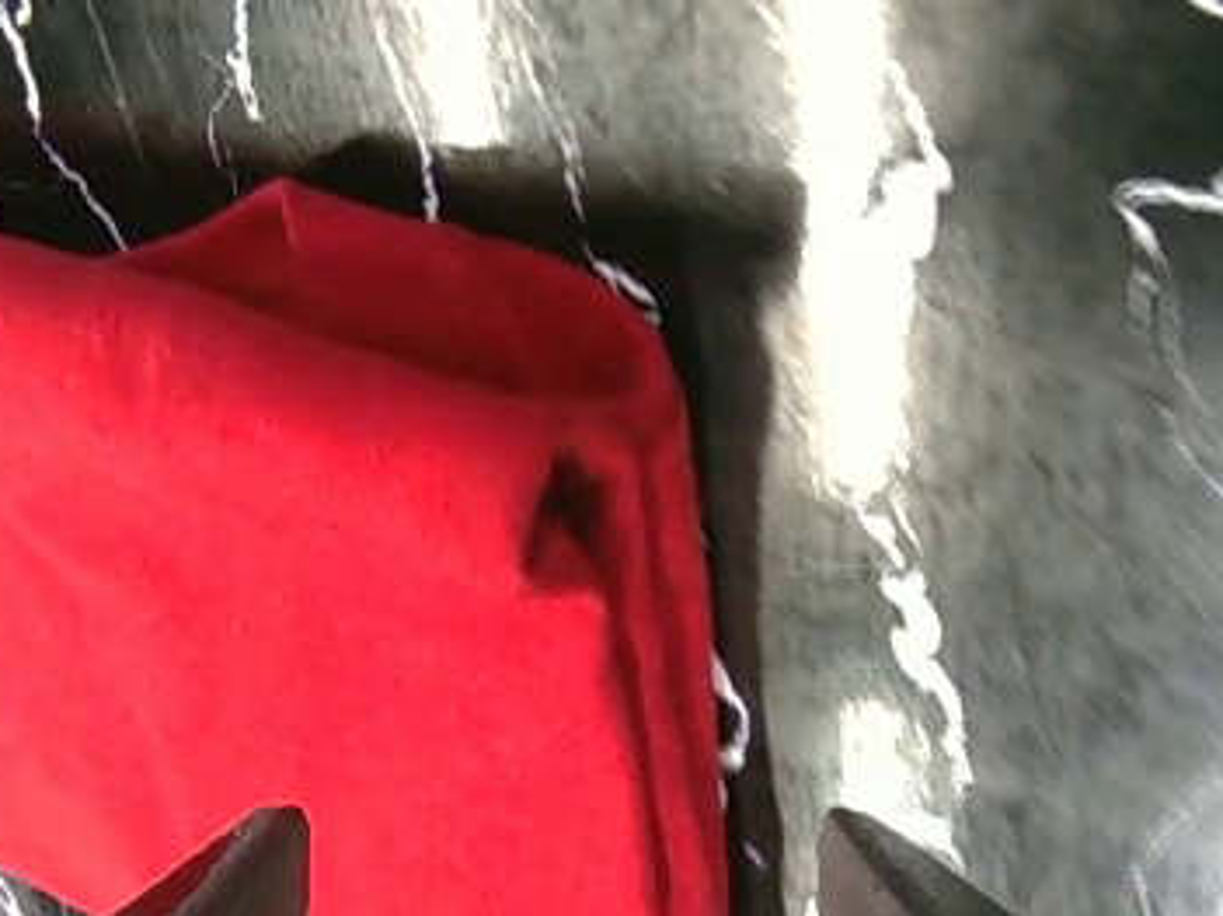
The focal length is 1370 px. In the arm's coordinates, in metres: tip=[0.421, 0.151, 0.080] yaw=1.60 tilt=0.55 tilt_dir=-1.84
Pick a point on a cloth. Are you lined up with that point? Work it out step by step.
Cloth: at (287, 503)
Where the gripper would land: (821, 499)
Offset right in the image ≈ -0.066 m
Offset up in the image ≈ 0.000 m
Image right, in the arm's axes = (cos(yaw), sin(yaw)) = (cos(1.60), sin(1.60)) = (-0.029, 1.000)
Image up, in the arm's axes = (-sin(yaw), cos(yaw)) = (-1.000, -0.029)
Move = offset right · image right + offset up · image up = -0.066 · (-0.029, 1.000) + 0.000 · (-1.000, -0.029) = (0.002, -0.066) m
Target = tip + move = (0.421, 0.151) + (0.002, -0.066) = (0.423, 0.085) m
Distance to move = √(0.002² + (-0.066)²) = 0.066 m
Lined up (within 0.02 m)? 0.066 ≥ 0.02, so no
